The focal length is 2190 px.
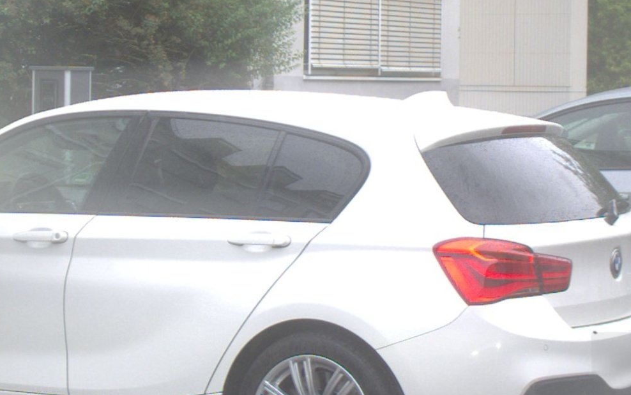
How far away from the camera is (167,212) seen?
25.8 ft

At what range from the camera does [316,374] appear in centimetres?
749

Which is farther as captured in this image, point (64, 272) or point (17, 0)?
point (17, 0)

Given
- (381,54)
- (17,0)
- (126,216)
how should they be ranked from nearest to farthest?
1. (126,216)
2. (17,0)
3. (381,54)

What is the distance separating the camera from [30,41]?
50.3 feet

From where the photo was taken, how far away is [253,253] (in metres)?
7.67

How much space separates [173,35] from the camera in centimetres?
1588

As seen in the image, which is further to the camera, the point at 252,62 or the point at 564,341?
the point at 252,62

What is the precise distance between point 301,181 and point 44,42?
8081 millimetres

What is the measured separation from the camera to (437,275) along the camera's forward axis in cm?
738

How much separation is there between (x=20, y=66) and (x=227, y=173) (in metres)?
7.83

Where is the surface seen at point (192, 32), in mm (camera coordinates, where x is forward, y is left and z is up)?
(15870, 891, 1187)

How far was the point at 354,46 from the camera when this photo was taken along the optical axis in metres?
29.1

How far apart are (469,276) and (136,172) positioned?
4.25ft

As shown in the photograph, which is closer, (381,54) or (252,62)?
(252,62)

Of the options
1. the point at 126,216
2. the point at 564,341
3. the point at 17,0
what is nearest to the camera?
the point at 564,341

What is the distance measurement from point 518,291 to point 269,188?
0.96 m

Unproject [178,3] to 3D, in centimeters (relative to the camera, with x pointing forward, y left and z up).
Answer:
(1567, 98, 138)

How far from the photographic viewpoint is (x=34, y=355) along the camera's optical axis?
8.13 m

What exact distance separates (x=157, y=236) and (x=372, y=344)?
957mm

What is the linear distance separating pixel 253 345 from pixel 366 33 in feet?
72.1

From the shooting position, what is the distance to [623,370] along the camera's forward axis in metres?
7.64

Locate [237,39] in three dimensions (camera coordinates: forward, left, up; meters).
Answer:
(16.15, 0.57, 1.15)
